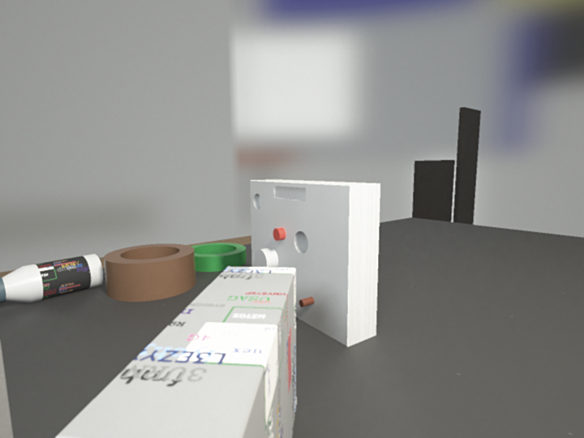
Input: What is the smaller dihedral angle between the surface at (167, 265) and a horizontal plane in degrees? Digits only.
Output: 89
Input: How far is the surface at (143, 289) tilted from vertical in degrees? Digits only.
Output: 0
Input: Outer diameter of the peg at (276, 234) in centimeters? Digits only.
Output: 1.4
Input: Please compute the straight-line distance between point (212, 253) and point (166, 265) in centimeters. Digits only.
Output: 20.4
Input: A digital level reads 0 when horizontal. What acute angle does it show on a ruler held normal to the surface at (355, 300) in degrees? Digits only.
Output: 0
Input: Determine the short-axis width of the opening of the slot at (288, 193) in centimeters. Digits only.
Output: 1.3
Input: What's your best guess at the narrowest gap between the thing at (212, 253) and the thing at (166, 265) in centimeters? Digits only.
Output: 2.5
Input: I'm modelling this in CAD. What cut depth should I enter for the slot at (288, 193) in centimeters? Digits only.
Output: 0.4
